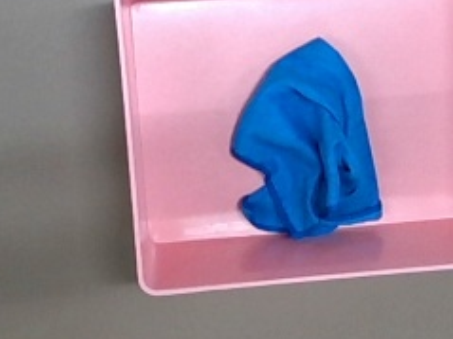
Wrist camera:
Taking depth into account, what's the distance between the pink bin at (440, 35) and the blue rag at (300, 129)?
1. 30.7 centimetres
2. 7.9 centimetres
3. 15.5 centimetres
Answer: 3
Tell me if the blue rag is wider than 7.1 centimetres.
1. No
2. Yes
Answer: 2
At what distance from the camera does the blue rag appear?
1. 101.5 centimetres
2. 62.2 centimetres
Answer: 2
